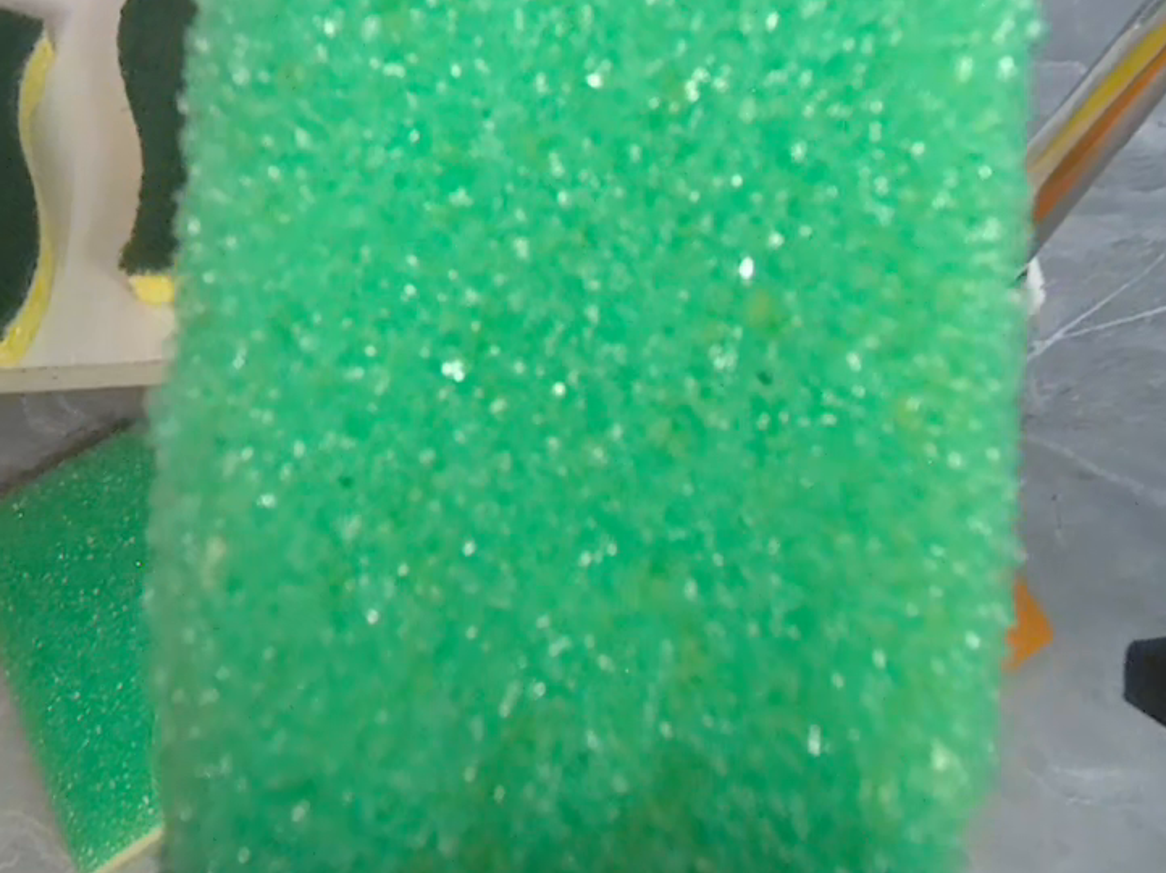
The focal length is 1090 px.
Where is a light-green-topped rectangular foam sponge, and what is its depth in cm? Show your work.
Position in the image: (582, 533)
Edge pixels: (151, 560), (1008, 592)
Size in the image = sqrt((1008 - 151)**2 + (592 - 560)**2) = 858 px
Real size ~ 6.5 cm
Distance = focal length * real size / size in the image = 1090 * 6.5 / 858 = 8.3 cm
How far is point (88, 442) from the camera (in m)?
0.393
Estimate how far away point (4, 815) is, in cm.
34.2
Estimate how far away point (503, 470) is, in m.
0.083
